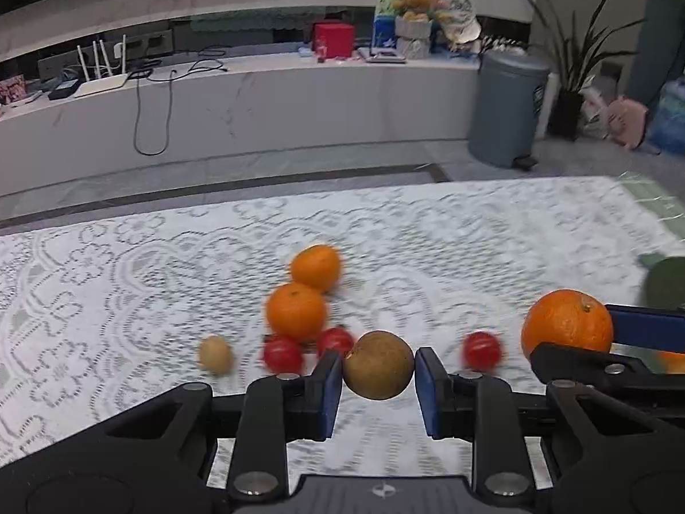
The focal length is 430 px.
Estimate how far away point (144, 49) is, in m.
1.30
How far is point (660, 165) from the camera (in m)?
1.79
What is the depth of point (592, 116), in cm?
183.3
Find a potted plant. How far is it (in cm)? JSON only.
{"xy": [576, 55], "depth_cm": 166.0}
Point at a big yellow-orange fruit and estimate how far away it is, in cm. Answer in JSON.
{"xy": [564, 317], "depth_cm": 17.3}
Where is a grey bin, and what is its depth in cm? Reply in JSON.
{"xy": [513, 81], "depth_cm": 134.3}
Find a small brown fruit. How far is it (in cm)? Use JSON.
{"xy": [379, 364], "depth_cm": 14.1}
